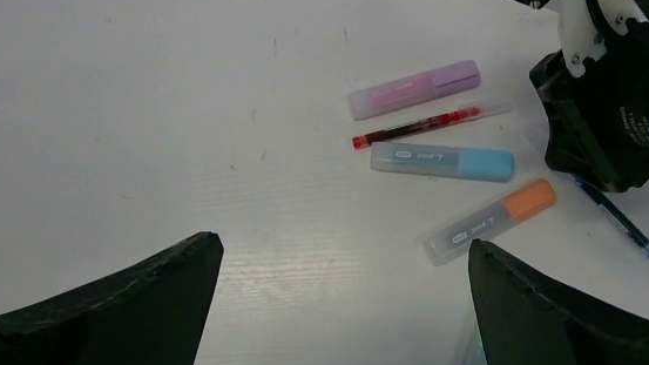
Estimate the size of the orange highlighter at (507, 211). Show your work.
Physical span ≈ 11.6 cm
Edges: (426, 254), (553, 188)
Span in pixels = √((553 − 426)² + (254 − 188)²) = 143 px
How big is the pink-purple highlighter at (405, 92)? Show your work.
Physical span ≈ 11.3 cm
Edges: (349, 108), (477, 72)
Span in pixels = √((477 − 349)² + (108 − 72)²) = 133 px
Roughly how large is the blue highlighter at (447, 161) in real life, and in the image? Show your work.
Physical span ≈ 11.4 cm
Edges: (372, 155), (513, 167)
Span in pixels = √((513 − 372)² + (167 − 155)²) = 142 px
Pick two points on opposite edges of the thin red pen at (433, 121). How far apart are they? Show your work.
Physical span ≈ 14.0 cm
Edges: (353, 142), (506, 103)
Span in pixels = √((506 − 353)² + (142 − 103)²) = 158 px
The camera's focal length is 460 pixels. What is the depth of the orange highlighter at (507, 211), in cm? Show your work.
Distance from the camera = focal length × physical span / span in pixels = 460 × 11.6 / 143 = 37.3 cm
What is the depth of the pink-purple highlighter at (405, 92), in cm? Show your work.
Distance from the camera = focal length × physical span / span in pixels = 460 × 11.3 / 133 = 39.1 cm
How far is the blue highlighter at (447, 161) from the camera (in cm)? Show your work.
Distance from the camera = focal length × physical span / span in pixels = 460 × 11.4 / 142 = 36.9 cm
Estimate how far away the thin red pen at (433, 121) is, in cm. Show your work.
Distance from the camera = focal length × physical span / span in pixels = 460 × 14.0 / 158 = 40.8 cm
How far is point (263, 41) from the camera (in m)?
0.41
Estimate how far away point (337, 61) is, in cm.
40.8
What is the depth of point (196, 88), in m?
0.40
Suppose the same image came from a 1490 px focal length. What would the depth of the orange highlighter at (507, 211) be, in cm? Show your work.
Distance from the camera = focal length × physical span / span in pixels = 1490 × 11.6 / 143 = 120.9 cm
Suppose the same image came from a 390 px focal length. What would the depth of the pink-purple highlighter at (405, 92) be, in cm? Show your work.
Distance from the camera = focal length × physical span / span in pixels = 390 × 11.3 / 133 = 33.1 cm
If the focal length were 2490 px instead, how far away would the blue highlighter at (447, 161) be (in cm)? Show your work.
Distance from the camera = focal length × physical span / span in pixels = 2490 × 11.4 / 142 = 199.9 cm
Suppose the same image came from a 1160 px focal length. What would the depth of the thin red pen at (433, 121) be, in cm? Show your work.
Distance from the camera = focal length × physical span / span in pixels = 1160 × 14.0 / 158 = 102.8 cm
